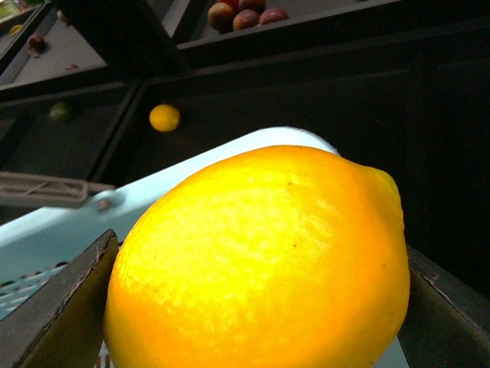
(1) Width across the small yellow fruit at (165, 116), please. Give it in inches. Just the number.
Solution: 3.0
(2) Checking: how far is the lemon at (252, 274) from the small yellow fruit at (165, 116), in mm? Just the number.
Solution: 793
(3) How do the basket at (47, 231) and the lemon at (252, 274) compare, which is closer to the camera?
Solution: lemon
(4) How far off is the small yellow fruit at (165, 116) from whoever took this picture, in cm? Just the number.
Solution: 83.2
